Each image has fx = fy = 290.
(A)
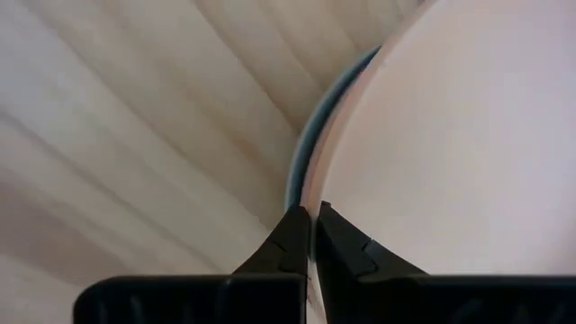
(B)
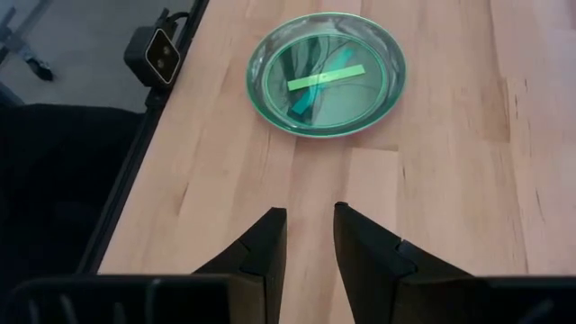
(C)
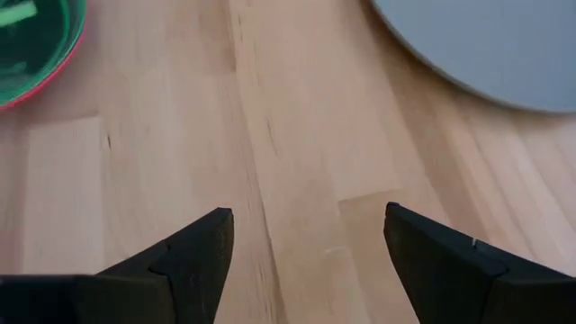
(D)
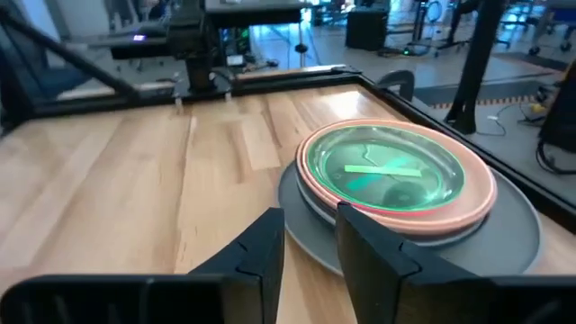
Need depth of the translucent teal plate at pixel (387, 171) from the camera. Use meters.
0.305 meters
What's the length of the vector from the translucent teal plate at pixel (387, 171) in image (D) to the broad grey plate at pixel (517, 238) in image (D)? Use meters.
0.126 meters
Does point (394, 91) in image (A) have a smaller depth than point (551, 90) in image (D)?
yep
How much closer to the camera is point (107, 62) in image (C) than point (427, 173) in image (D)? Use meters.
0.096 meters
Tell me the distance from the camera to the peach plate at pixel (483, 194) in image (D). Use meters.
0.250 meters
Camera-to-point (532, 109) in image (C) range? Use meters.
0.207 meters
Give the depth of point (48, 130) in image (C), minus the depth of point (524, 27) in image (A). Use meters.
0.062 meters
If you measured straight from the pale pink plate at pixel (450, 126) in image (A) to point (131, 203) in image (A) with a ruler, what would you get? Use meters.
0.155 meters
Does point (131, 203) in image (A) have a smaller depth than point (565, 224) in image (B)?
yep
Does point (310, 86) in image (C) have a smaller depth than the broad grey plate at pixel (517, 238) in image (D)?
yep
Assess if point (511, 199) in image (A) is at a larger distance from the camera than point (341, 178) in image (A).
yep
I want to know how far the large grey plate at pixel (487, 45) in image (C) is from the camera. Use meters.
0.241 meters
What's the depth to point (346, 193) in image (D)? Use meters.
0.267 meters
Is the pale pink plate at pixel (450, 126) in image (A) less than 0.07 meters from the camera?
nope
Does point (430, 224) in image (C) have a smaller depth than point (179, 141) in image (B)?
yep
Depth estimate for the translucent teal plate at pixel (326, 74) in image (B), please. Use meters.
0.295 meters
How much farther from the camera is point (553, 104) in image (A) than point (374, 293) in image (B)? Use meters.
0.061 meters
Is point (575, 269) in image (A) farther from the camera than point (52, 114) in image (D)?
nope
